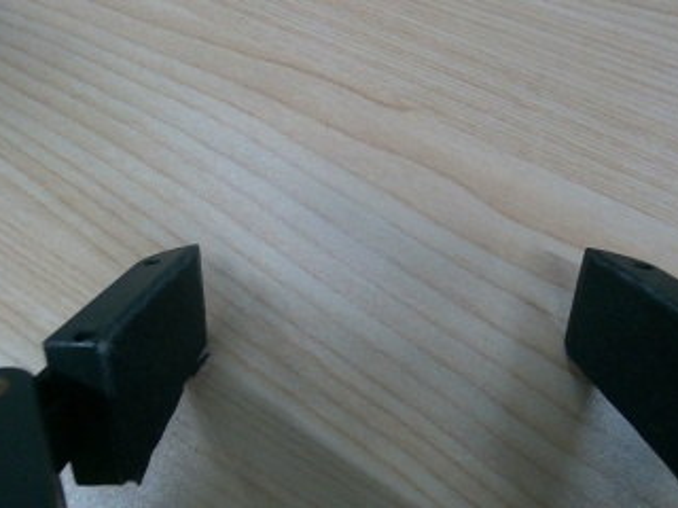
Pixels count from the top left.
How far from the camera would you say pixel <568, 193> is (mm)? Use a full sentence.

The camera sees pixel <568, 193> at a depth of 118 millimeters.

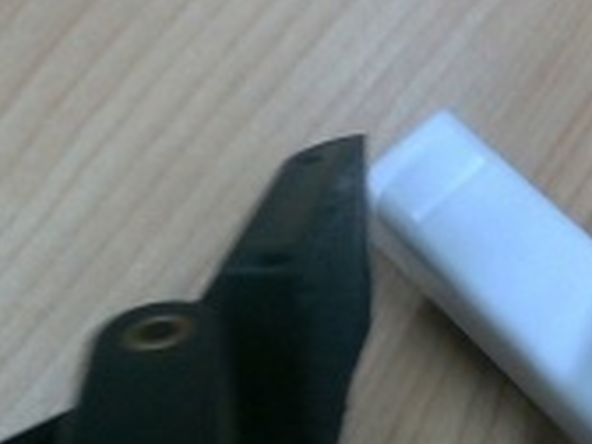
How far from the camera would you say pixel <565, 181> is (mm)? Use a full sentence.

The camera sees pixel <565, 181> at a depth of 124 millimeters.

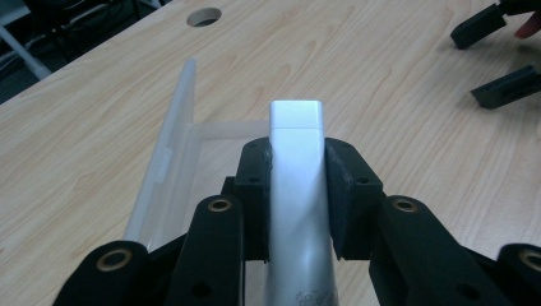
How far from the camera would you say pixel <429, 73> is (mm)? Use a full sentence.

The camera sees pixel <429, 73> at a depth of 264 millimeters.

